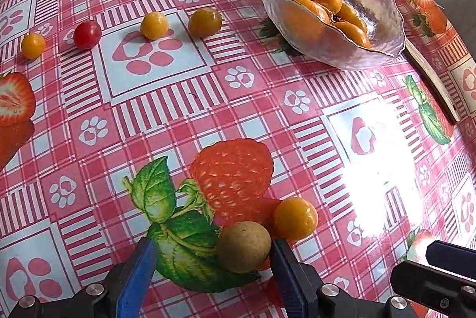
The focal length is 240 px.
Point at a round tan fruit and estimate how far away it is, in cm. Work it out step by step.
Location: (244, 243)
Endpoints: (216, 247), (270, 247)
Span in pixels = 270 - 216 = 54 px
True span ≈ 2.6 cm
Depth = focal length * true span / span in pixels = 240 * 2.6 / 54 = 11.6 cm
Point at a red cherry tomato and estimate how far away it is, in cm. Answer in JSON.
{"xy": [88, 32], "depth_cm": 13.0}
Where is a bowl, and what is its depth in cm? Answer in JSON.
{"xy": [319, 41], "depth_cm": 12.5}
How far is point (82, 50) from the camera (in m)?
0.144
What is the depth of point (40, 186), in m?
0.123
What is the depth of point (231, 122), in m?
0.142
